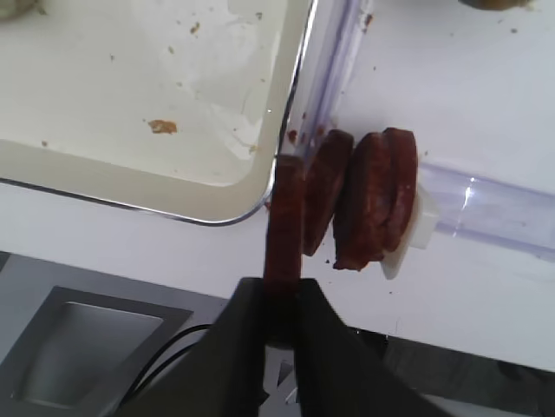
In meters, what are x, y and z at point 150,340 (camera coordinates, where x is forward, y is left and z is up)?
(0.417, 0.127, -0.142)

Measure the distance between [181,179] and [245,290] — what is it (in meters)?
0.127

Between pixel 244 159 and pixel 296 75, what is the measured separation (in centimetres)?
5.6

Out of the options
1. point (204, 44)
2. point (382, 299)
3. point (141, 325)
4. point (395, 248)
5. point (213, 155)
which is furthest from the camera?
point (141, 325)

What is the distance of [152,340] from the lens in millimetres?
416

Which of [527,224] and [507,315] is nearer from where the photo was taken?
[527,224]

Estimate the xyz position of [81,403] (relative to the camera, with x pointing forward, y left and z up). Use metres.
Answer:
(0.352, 0.164, -0.172)

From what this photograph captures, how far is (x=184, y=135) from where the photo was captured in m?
0.213

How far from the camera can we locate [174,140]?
0.213 m

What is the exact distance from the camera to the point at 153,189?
0.700ft

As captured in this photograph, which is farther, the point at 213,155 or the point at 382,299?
the point at 382,299

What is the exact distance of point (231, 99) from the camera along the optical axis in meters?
0.205

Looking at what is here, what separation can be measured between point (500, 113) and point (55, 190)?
216 mm

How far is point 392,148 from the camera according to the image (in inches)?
6.77

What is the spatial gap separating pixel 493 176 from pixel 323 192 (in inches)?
4.28

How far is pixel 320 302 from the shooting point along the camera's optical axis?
0.100 metres

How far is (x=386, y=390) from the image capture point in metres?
0.068

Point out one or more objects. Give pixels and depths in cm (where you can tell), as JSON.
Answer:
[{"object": "meat patties", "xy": [285, 218], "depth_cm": 10.6}, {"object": "clear plastic rack", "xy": [494, 213]}, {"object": "white table", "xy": [486, 78], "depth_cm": 20.1}]
